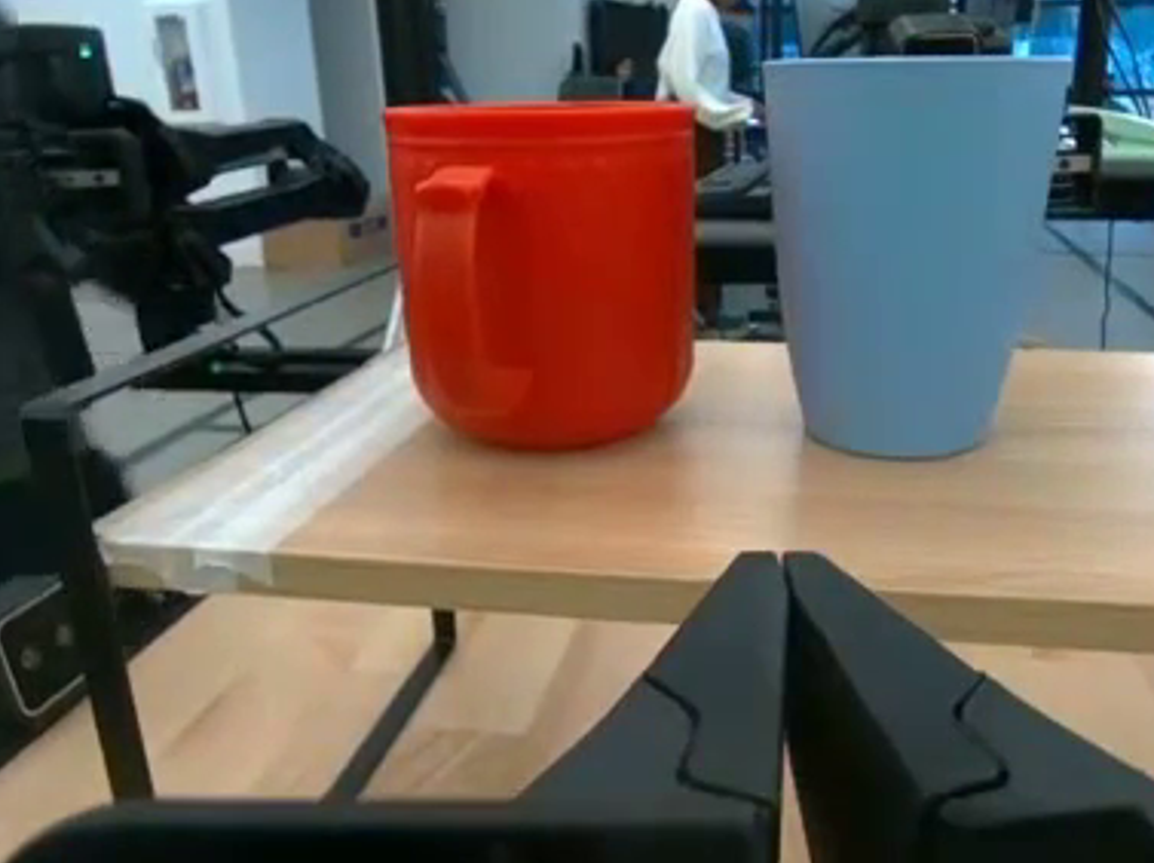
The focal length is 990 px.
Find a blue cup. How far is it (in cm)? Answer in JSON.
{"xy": [910, 136], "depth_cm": 22.9}
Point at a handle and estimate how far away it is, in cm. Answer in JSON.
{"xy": [475, 387], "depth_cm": 26.1}
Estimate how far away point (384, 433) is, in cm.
29.3
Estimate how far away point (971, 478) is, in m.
0.257
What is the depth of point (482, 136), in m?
0.240
